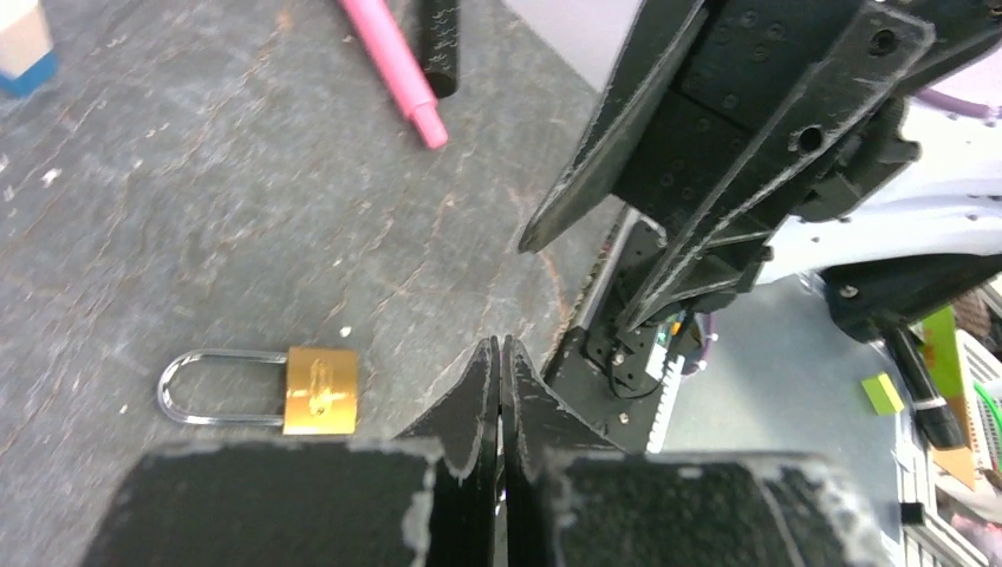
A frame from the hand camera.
> Quick check: the brass padlock wider than 70 millimeters?
A: No
B: Yes
A
> need distance the eraser at column 882, row 392 to the brass padlock at column 321, row 369
A: 727 millimeters
B: 1423 millimeters
C: 371 millimeters
D: 190 millimeters
A
> The eraser at column 882, row 392 — depth?
A: 1184 millimeters
B: 689 millimeters
B
